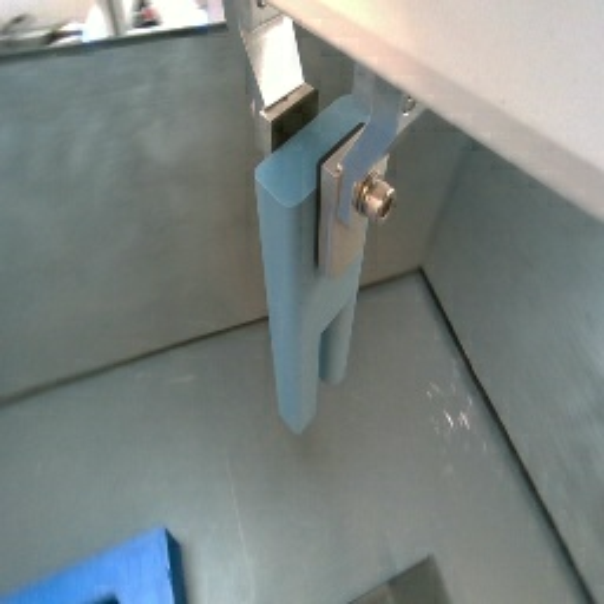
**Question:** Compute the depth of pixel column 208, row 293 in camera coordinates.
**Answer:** 36.4 cm.

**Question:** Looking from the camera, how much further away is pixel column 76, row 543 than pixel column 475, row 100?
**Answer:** 22.3 cm.

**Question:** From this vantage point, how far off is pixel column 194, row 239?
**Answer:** 35.2 cm.

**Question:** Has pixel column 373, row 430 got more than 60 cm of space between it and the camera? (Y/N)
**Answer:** N.

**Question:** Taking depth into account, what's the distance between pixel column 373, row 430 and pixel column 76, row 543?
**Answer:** 25.8 cm.

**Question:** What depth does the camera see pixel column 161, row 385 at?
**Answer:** 35.2 cm.

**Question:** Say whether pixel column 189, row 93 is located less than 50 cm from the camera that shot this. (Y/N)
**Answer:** Y.

